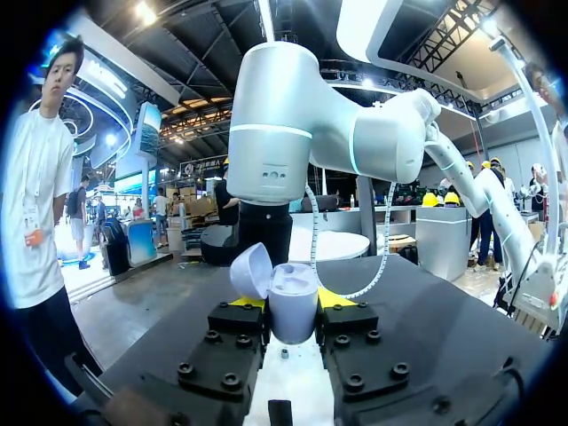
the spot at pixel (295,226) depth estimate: 4.6 ft
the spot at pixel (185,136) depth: 16.8 ft
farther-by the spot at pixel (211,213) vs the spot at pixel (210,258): 8.9 ft
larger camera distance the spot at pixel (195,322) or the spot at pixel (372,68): the spot at pixel (372,68)
